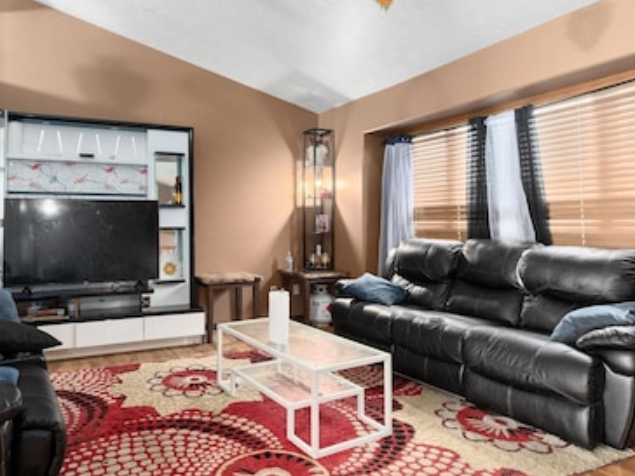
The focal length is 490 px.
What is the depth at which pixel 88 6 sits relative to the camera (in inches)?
161

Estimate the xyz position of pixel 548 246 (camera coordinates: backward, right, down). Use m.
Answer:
(-3.68, 1.56, 0.05)

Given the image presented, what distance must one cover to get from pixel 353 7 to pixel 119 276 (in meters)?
2.97

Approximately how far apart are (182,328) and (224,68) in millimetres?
2643

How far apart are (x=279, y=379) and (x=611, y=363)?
1.72 m

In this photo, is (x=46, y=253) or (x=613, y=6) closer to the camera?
(x=613, y=6)

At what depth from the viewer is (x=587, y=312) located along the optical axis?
2.92 metres

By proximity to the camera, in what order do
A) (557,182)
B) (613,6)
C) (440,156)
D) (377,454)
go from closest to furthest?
(377,454) < (613,6) < (557,182) < (440,156)

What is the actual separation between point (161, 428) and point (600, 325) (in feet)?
7.92

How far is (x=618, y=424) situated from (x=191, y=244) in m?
3.43

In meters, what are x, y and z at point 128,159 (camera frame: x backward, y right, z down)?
(-4.51, -1.83, -0.76)

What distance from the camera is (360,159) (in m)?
5.22

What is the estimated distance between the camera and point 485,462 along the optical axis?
251 cm

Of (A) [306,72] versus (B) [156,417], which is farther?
(A) [306,72]

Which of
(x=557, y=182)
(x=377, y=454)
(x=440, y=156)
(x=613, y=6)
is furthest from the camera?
(x=440, y=156)

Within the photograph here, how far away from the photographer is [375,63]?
4356 mm

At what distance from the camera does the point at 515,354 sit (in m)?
2.87

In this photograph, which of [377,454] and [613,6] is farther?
[613,6]

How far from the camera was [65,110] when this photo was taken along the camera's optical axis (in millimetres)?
4325

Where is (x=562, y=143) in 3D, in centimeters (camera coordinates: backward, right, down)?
(-377, 171, -69)

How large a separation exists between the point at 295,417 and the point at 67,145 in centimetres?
315

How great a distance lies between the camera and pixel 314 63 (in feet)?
15.0

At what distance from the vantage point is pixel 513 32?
3.56 meters
